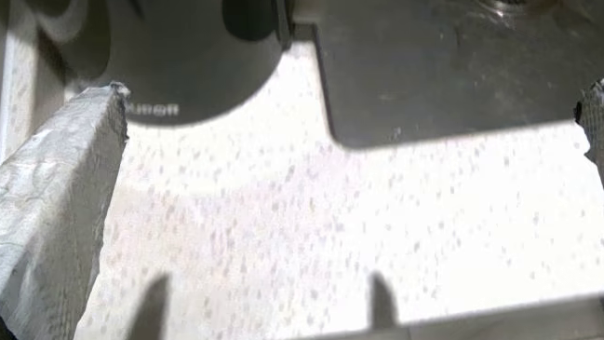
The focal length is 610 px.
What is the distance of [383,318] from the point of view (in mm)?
309

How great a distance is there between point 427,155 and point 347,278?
0.083 metres

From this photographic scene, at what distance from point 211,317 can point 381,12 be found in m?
0.428

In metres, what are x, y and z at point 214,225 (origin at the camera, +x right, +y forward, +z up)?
(-0.047, 0.326, -0.030)

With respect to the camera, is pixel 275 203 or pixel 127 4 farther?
pixel 275 203

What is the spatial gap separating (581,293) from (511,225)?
0.156 feet

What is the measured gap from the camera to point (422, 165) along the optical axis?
0.337m

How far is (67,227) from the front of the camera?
101mm

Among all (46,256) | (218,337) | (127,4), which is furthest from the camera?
(218,337)

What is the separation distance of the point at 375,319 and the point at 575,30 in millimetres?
473

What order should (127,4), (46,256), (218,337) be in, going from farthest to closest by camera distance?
(218,337) → (127,4) → (46,256)

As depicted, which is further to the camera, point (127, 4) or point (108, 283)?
point (108, 283)

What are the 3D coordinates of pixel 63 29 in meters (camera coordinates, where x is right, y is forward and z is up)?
(-0.110, 0.274, 0.065)

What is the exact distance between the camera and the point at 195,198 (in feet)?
1.089

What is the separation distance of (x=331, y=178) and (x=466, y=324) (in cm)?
10.3

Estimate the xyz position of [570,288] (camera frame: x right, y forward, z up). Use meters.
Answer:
(0.138, 0.313, -0.061)

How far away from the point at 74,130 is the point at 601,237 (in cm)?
29.4

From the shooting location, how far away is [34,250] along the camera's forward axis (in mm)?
90

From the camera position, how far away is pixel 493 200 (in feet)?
1.083

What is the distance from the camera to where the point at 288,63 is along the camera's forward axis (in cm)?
36.3

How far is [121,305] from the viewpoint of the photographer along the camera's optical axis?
1.020ft

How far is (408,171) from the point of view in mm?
336

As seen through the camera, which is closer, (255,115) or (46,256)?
(46,256)
